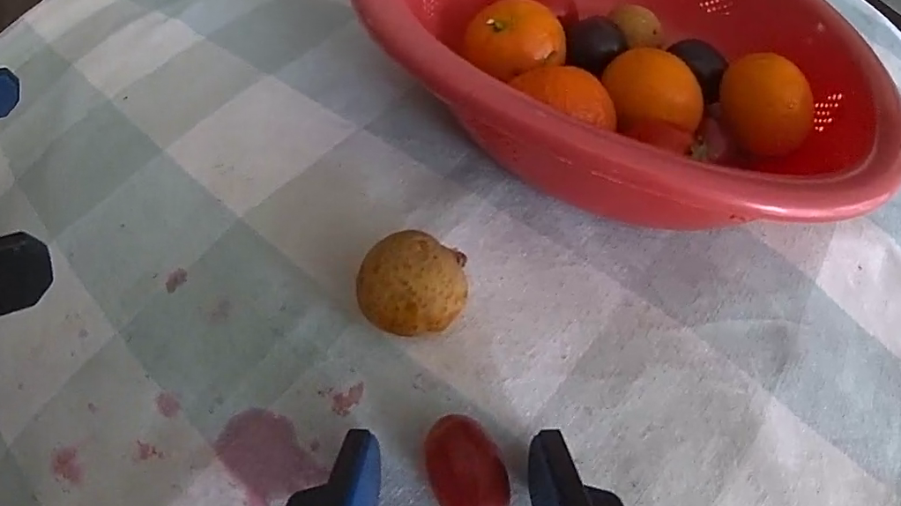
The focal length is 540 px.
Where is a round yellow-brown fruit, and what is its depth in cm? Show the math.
Pixel: (413, 281)
Endpoints: (360, 267), (466, 302)
Apparent size = √((466 − 360)² + (302 − 267)²) = 112 px
Physical size ≈ 2.7 cm
Depth = focal length × physical size / apparent size = 540 × 2.7 / 112 = 13.0 cm
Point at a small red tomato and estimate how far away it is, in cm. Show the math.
Pixel: (465, 484)
Endpoints: (429, 489), (500, 454)
Apparent size = √((500 − 429)² + (489 − 454)²) = 79 px
Physical size ≈ 1.8 cm
Depth = focal length × physical size / apparent size = 540 × 1.8 / 79 = 12.3 cm
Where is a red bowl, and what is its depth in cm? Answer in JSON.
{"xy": [785, 204], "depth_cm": 9.8}
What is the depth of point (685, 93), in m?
0.154
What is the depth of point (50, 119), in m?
0.186
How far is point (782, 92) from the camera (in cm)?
15.3
